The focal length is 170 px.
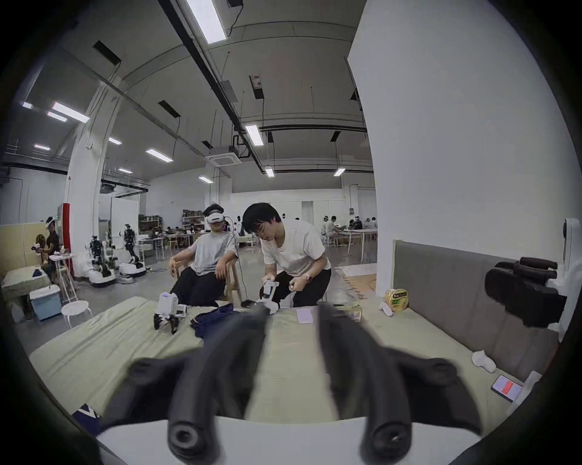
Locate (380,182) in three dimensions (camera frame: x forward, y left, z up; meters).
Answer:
(1.334, -0.777, 0.443)

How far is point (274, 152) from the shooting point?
8.846 metres

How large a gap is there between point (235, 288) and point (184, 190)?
9201 mm

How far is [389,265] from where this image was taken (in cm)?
124.4

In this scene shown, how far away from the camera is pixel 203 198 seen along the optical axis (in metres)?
8.478

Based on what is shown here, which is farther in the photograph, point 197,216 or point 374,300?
point 197,216

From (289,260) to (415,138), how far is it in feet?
3.811

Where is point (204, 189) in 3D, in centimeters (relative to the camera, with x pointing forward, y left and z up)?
(846.7, 472.0, 240.9)

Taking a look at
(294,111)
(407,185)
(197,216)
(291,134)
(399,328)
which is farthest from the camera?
(197,216)

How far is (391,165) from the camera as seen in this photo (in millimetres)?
1120

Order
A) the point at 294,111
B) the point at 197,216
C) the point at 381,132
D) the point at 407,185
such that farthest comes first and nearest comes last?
the point at 197,216 > the point at 294,111 > the point at 381,132 > the point at 407,185

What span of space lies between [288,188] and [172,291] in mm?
8170

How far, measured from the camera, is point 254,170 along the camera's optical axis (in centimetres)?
859.6

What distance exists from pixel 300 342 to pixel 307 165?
31.412 feet

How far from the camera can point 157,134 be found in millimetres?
5003

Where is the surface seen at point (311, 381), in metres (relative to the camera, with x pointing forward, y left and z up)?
(0.413, -0.065, -0.476)

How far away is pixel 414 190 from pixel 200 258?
1.739m

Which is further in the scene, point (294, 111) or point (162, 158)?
point (294, 111)

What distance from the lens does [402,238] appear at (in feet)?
3.473

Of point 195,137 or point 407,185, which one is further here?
point 195,137

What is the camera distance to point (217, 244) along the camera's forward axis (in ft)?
5.076

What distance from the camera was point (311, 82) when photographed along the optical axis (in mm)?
3905

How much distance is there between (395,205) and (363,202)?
8.280 m
